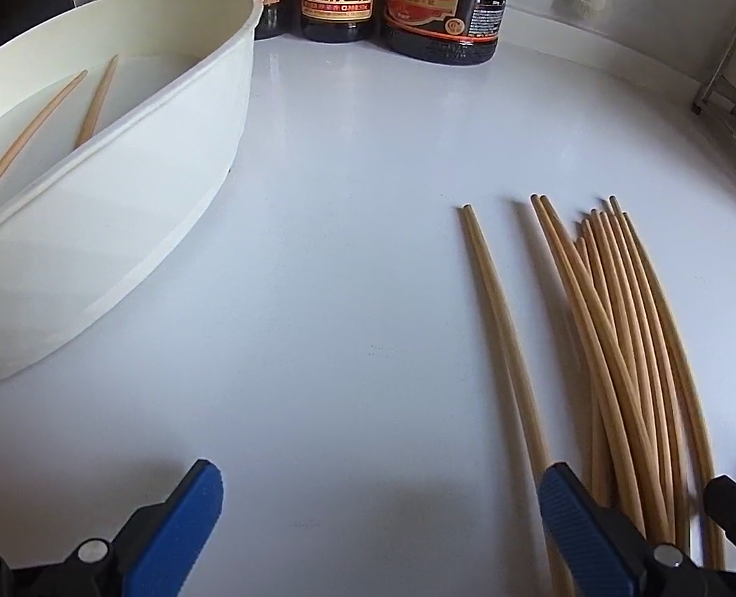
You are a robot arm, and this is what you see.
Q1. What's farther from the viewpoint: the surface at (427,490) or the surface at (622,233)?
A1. The surface at (622,233).

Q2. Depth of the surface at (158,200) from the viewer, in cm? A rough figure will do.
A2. Around 13 centimeters.

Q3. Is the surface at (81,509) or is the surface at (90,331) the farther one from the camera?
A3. The surface at (90,331).

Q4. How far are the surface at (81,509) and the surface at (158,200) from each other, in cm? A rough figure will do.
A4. Around 11 centimeters.

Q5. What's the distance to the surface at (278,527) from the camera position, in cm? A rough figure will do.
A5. Around 11 centimeters.

